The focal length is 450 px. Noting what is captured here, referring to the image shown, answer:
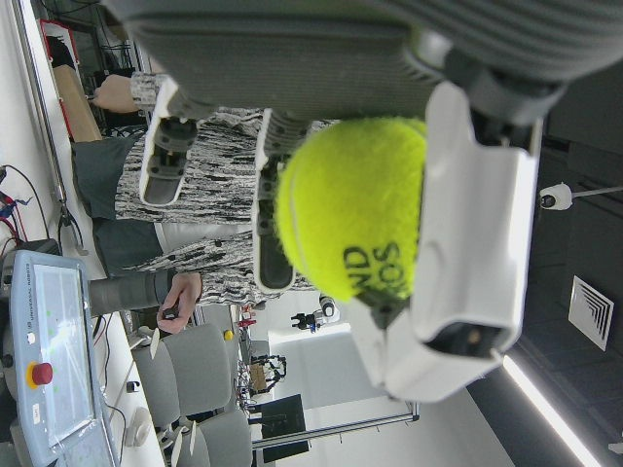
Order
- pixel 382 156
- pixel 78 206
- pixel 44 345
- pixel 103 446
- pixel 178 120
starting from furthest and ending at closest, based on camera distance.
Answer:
pixel 78 206 → pixel 103 446 → pixel 44 345 → pixel 178 120 → pixel 382 156

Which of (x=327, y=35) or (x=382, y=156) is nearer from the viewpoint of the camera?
(x=327, y=35)

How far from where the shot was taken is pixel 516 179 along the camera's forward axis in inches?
2.70

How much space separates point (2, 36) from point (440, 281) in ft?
3.63

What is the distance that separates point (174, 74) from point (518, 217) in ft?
0.23

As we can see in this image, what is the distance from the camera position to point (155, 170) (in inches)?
7.60

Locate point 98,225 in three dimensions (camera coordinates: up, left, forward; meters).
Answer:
(0.016, 0.555, 1.166)

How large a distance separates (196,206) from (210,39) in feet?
3.37

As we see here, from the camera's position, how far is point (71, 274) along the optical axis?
800 mm

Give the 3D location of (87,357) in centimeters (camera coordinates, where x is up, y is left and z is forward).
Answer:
(-22.5, 40.4, 80.3)

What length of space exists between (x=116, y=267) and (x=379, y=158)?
120.3cm

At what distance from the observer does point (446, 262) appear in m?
0.07

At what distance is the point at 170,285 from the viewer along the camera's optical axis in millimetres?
977

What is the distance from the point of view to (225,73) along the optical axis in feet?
0.29

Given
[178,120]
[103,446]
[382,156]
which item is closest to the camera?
[382,156]

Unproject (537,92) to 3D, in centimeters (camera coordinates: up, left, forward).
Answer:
(2.0, -3.2, 6.4)

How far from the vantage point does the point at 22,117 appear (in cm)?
91.7

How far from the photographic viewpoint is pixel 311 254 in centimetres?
11.0

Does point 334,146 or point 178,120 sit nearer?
point 334,146

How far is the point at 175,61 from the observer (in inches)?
3.40

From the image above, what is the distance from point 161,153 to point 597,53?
6.40 inches

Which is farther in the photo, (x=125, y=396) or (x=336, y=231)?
(x=125, y=396)

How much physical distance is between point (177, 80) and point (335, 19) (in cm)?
3.5
